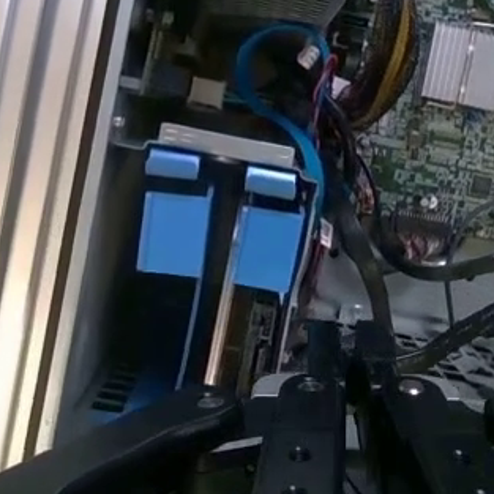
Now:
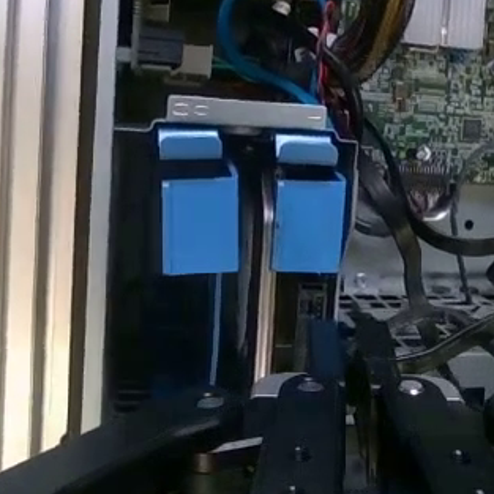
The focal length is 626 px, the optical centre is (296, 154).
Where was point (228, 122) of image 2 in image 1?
[209, 151]
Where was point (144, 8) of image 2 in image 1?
[162, 45]
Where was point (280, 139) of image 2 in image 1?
[250, 171]
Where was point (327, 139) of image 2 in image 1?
[292, 177]
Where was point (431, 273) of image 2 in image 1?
[425, 317]
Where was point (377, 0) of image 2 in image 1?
[383, 57]
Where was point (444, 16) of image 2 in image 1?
[464, 76]
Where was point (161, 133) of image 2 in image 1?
[152, 152]
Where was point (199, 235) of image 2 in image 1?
[171, 242]
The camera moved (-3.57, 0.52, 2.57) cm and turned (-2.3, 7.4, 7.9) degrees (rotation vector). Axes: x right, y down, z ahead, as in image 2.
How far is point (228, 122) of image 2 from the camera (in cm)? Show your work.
Match in image 1: (209, 151)
Lens distortion: small
With the camera's turn undone = (209, 151) rotated by (2.3, -7.4, -7.9) degrees = (123, 143)
Disparity in x = 123 - 228 = -105 px
Pixels from centre = 123 - 296 = -173 px
Depth = (focal length · move right - pixels from centre · move ahead) / disparity = (626 · (-3.57) - (-173) · 2.57) / (-105) = (-2234.82 - (-444.61)) / (-105) = -1790.21 / (-105) = 17.0 cm
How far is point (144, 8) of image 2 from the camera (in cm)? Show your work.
Match in image 1: (162, 45)
Lens distortion: small
With the camera's turn undone = (162, 45) rotated by (2.3, -7.4, -7.9) degrees = (57, 40)
Disparity in x = 57 - 144 = -87 px
Pixels from centre = 57 - 296 = -239 px
Depth = (focal length · move right - pixels from centre · move ahead) / disparity = (626 · (-3.57) - (-239) · 2.57) / (-87) = (-2234.82 - (-614.23)) / (-87) = -1620.59 / (-87) = 18.6 cm
